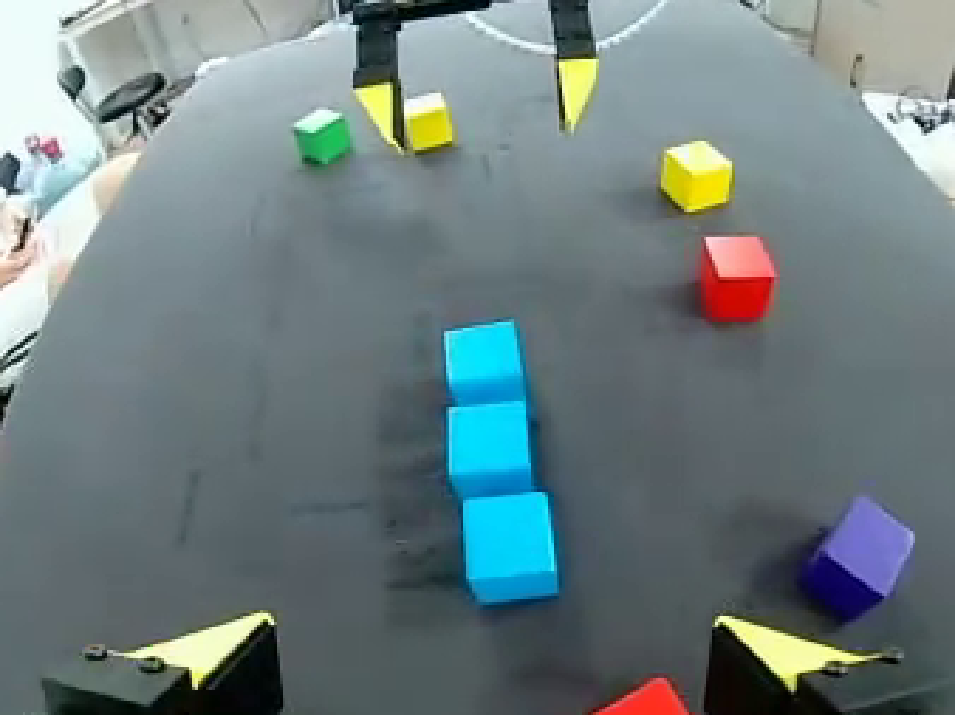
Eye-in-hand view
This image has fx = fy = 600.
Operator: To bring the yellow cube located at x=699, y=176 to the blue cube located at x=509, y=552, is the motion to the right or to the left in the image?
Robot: left
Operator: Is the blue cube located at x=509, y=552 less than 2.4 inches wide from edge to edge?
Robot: yes
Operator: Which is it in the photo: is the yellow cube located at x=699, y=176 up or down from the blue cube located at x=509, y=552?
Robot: up
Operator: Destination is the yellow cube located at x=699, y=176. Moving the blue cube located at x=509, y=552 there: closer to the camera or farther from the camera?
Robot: farther
